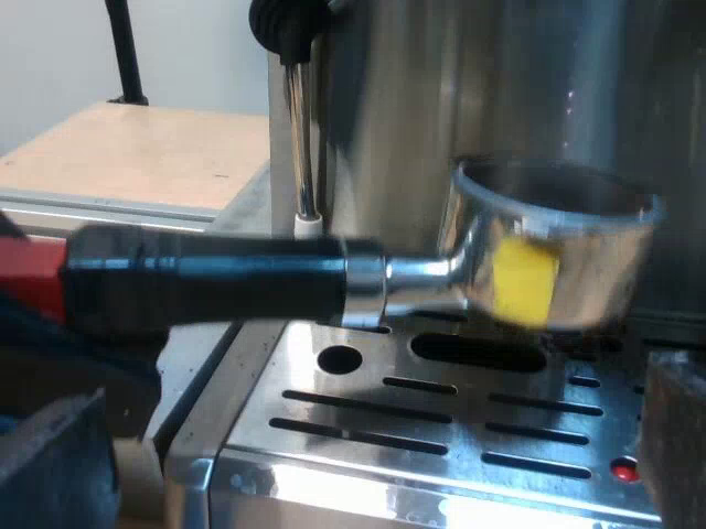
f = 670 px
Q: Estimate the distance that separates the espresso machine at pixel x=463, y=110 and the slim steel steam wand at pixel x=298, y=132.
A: 72 mm
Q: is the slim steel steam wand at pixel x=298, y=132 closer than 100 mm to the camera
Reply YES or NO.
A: NO
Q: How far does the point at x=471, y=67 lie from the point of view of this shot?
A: 270 mm
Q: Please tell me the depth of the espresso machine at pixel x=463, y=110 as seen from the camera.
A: 280 mm
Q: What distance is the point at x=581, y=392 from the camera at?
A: 267 mm
